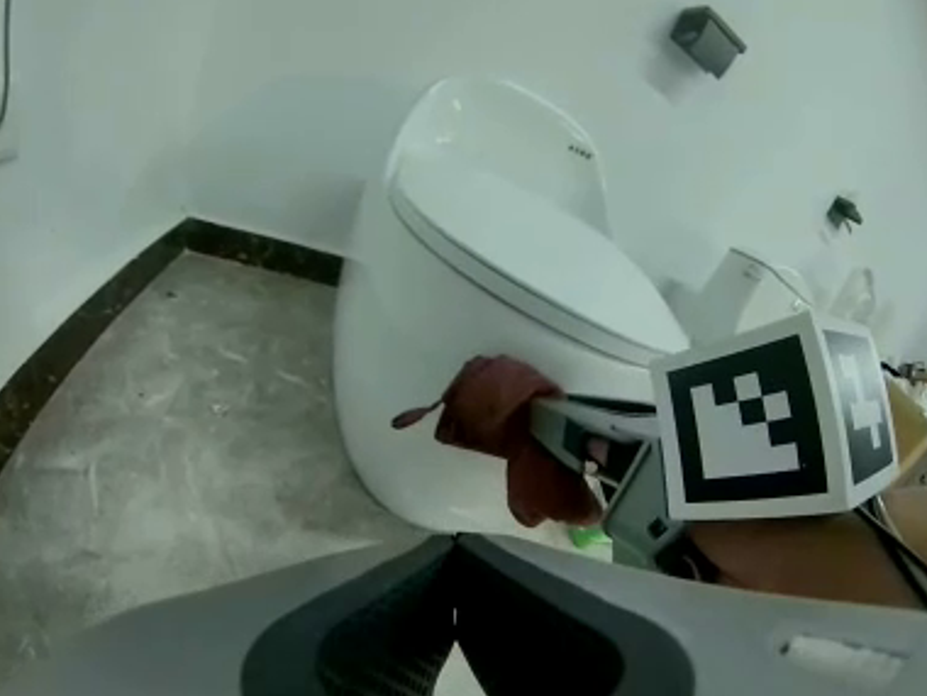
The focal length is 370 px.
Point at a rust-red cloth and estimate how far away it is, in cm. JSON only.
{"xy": [491, 399], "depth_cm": 25.8}
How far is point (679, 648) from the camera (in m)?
0.047
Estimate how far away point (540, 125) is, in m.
0.601
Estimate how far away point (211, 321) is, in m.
0.698
